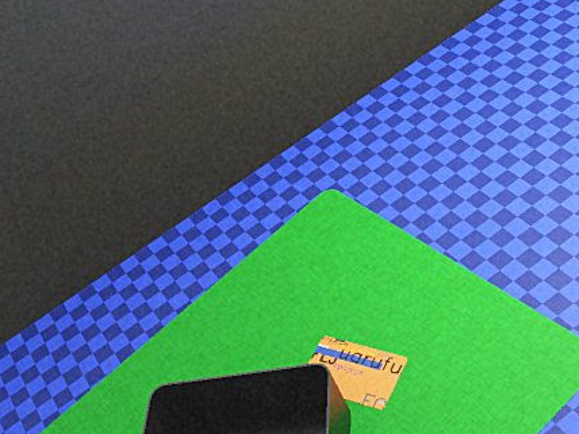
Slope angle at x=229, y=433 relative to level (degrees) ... 0
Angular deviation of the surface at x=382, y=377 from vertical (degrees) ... 90
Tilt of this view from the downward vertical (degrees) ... 47
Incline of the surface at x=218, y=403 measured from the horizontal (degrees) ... 90
